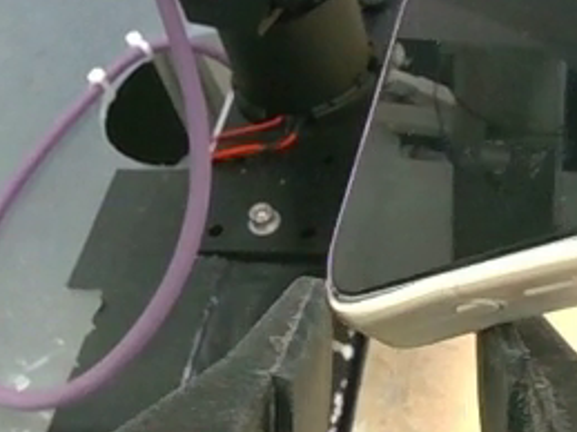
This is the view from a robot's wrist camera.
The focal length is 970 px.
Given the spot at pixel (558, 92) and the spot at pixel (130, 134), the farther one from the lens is the spot at pixel (130, 134).
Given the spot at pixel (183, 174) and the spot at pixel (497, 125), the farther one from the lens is the spot at pixel (183, 174).
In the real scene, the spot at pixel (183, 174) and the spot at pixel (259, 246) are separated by 2.4 inches, point to point.
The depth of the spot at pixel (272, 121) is 17.1 inches.
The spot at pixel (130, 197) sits 17.3 inches from the camera.
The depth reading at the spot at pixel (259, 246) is 15.7 inches.
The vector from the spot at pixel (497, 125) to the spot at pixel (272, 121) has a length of 12.3 inches.
